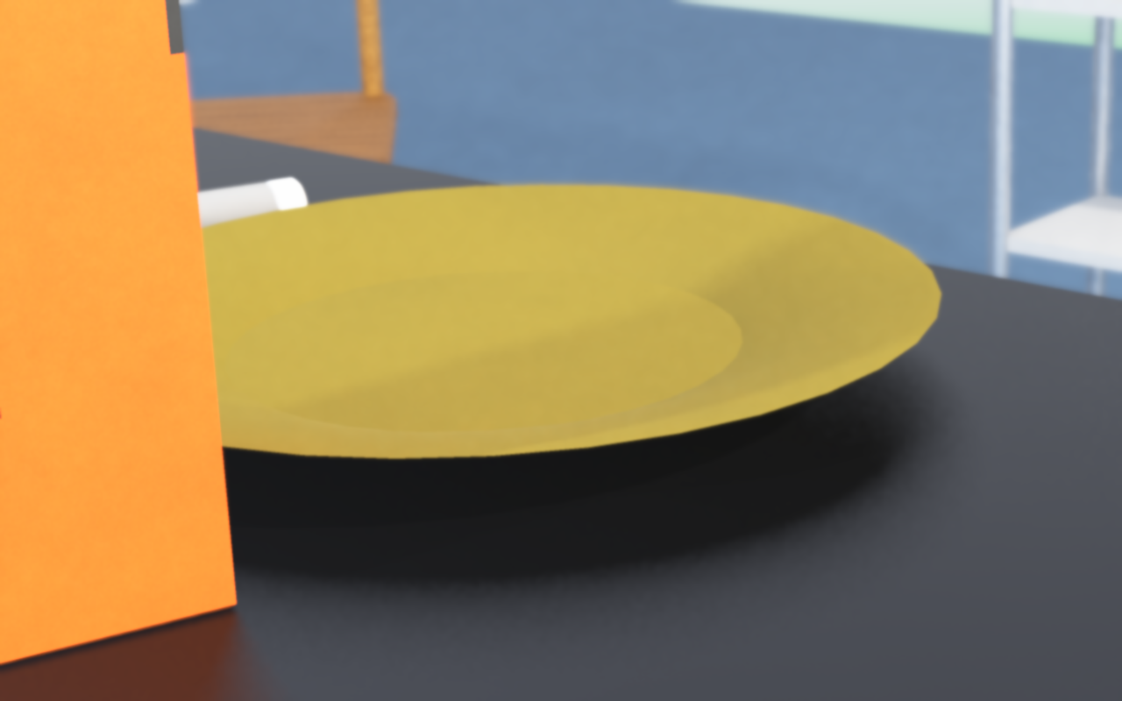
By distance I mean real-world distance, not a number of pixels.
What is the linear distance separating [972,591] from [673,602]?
0.173 ft

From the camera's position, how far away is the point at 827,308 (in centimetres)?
53.2

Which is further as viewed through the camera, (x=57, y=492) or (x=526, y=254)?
(x=526, y=254)

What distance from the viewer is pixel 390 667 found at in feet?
1.270

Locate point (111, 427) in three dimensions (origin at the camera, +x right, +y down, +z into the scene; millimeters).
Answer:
(-76, 13, 392)

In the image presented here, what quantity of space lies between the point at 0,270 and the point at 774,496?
0.160 metres

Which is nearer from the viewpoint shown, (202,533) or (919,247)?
(202,533)

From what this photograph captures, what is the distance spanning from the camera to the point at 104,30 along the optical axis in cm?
37.4

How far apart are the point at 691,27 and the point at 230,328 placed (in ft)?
17.641

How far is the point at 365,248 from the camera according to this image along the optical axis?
603 millimetres

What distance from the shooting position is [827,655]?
1.260ft

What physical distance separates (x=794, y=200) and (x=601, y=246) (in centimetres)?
359.8

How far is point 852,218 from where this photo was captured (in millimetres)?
4029

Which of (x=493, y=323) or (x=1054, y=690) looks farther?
(x=493, y=323)

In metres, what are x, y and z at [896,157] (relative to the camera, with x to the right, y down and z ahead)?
(0.647, -0.373, 4.444)

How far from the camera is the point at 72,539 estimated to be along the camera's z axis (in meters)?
0.394

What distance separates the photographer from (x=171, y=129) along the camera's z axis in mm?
384
